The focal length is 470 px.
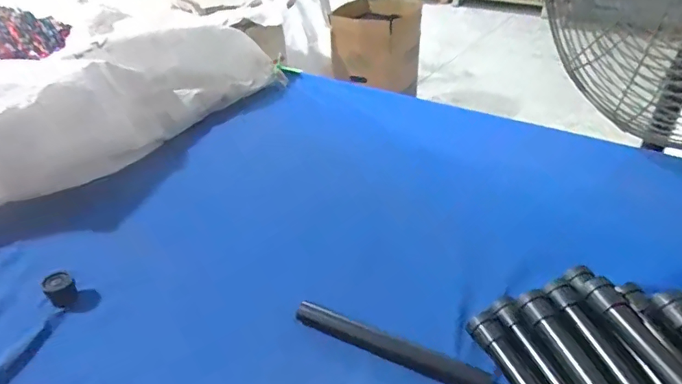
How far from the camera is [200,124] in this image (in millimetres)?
1021

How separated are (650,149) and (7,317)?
3.602ft

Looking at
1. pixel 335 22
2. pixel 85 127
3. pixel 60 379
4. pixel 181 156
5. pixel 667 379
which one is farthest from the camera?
pixel 335 22

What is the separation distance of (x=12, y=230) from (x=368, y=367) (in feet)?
1.827

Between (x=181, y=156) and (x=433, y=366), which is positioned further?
(x=181, y=156)

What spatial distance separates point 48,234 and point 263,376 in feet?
1.294

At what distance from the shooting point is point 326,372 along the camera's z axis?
504 millimetres

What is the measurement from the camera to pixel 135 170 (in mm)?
837

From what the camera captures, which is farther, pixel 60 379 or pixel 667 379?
pixel 60 379

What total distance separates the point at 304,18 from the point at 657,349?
254.4 centimetres

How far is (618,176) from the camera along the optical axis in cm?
94.0

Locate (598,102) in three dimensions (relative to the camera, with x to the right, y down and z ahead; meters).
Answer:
(0.496, -0.172, 0.896)

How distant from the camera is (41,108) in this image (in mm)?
674

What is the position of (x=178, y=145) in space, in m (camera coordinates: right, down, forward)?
(-0.336, -0.097, 0.959)

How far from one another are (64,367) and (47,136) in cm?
38.1

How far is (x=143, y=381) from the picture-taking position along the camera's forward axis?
1.681 ft

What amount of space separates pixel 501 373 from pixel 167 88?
811 mm

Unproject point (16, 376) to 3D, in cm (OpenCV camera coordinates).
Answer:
(-34.7, 19.7, 49.7)

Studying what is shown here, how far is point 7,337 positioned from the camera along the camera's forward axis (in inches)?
20.90

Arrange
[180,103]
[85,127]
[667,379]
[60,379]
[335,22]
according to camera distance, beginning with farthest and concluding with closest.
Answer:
[335,22], [180,103], [85,127], [60,379], [667,379]

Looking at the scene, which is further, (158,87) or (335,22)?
(335,22)

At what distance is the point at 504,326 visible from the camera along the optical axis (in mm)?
501

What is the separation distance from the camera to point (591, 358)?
459 millimetres
